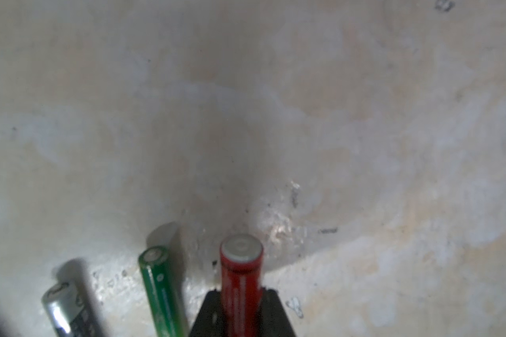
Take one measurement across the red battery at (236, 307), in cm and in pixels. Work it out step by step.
Actual size ≈ 1.1 cm
Edge pixels: (223, 307), (258, 307)
Size in pixels = 258 − 223 = 35 px
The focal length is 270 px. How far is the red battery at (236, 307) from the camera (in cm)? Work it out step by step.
Distance from the camera = focal length × actual size / size in pixels = 270 × 1.1 / 35 = 8.5 cm
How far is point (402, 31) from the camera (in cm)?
9.2
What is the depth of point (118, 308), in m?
0.099
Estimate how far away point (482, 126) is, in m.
0.105
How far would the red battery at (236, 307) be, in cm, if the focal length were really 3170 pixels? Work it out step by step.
Distance from the camera = focal length × actual size / size in pixels = 3170 × 1.1 / 35 = 99.6 cm
